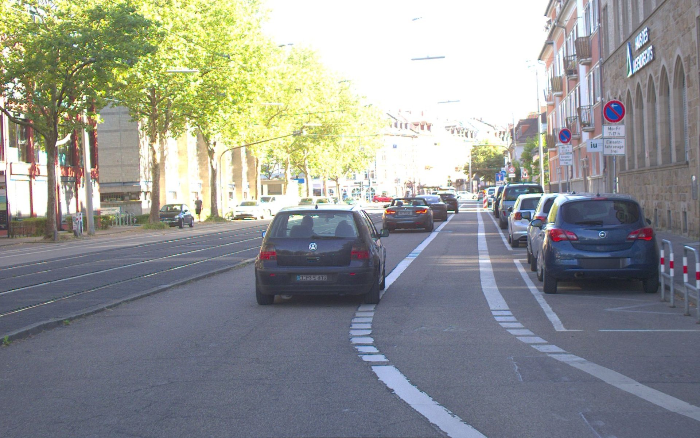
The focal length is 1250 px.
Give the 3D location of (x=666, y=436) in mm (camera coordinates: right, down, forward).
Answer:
(1983, 1371, 7773)

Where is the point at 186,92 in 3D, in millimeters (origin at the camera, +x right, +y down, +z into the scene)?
(-8400, -6306, 64892)

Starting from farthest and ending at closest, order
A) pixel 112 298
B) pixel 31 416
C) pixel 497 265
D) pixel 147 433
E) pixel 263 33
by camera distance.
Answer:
pixel 263 33 → pixel 497 265 → pixel 112 298 → pixel 31 416 → pixel 147 433

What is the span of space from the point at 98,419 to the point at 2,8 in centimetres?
4357

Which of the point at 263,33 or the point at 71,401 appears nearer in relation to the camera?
the point at 71,401

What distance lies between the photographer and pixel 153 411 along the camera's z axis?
8762mm

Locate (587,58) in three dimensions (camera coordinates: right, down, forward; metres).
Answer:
(12.69, -8.19, 66.06)

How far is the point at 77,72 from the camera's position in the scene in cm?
5033

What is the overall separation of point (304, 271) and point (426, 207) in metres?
30.1

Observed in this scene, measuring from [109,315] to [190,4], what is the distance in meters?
54.0

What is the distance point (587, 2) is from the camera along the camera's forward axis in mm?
63483

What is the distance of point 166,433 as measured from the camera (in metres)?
8.00

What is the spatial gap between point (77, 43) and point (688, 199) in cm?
2479

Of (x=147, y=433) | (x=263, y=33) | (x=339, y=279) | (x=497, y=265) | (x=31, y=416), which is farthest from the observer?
(x=263, y=33)

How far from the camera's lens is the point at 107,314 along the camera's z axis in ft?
52.3

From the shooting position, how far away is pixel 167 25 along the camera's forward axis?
179 feet

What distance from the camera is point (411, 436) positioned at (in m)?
7.84

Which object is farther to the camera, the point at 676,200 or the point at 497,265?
the point at 676,200

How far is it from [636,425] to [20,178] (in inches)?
2250

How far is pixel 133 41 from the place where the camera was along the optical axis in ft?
164

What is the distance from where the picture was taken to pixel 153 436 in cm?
787

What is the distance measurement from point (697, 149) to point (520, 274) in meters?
13.3

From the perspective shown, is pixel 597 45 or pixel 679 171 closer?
pixel 679 171
